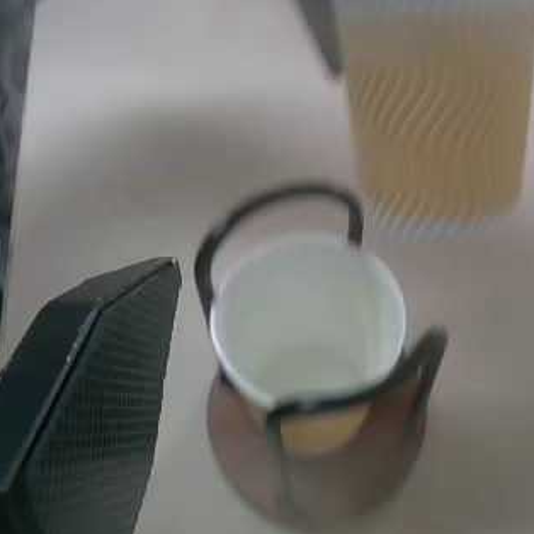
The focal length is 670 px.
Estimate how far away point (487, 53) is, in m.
0.196
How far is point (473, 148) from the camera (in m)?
0.214
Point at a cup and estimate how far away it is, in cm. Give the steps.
Position in the image: (437, 21)
Opposite edges: (348, 87), (533, 77)
Size in the image = √((533 - 348)² + (87 - 77)²) = 185 px
Physical size ≈ 5.7 cm
Depth = focal length × physical size / size in the image = 670 × 5.7 / 185 = 20.6 cm
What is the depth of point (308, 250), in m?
0.272
